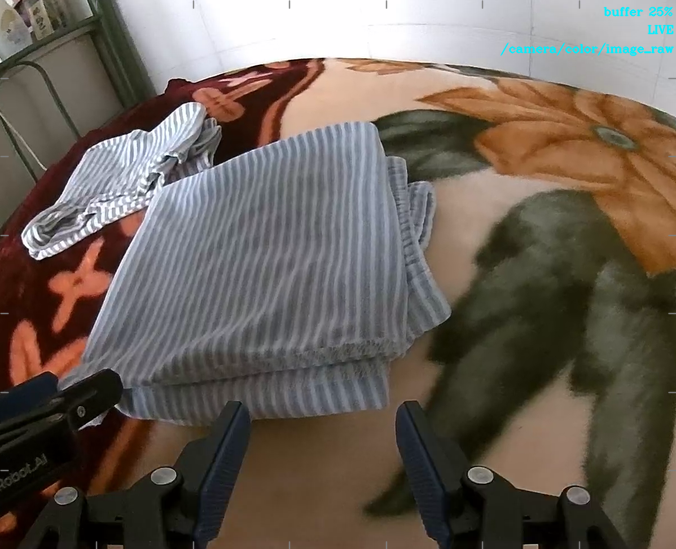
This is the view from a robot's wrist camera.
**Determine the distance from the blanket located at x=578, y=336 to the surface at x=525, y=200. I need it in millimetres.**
roughly 110 mm

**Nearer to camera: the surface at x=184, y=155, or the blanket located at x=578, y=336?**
the blanket located at x=578, y=336

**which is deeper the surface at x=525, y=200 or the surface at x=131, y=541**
the surface at x=525, y=200

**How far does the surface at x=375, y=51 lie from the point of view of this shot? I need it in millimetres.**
roughly 591 mm

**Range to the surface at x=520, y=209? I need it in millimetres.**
roughly 226 mm

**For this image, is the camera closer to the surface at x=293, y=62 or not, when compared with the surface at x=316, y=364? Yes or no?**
no

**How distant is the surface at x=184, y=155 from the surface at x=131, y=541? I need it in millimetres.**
roughly 336 mm

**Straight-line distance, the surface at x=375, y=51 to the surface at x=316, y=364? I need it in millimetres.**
roughly 662 mm

